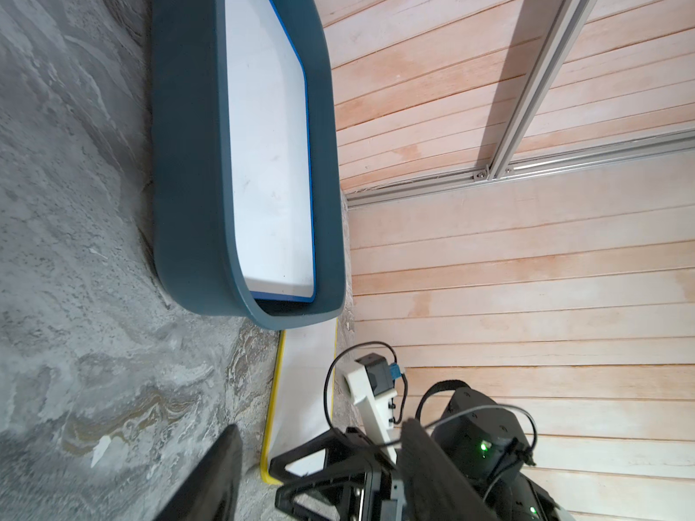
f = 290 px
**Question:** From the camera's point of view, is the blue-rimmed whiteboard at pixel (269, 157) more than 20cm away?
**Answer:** yes

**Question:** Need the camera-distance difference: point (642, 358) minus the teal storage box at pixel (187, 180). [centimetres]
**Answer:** 51.9

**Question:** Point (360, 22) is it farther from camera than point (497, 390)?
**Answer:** no

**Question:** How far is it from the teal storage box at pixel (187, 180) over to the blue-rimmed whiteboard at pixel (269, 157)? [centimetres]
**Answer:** 15.5

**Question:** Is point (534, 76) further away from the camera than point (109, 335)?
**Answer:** yes

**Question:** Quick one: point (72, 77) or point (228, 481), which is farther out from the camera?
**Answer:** point (72, 77)

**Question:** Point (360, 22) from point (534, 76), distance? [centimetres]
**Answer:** 27.0

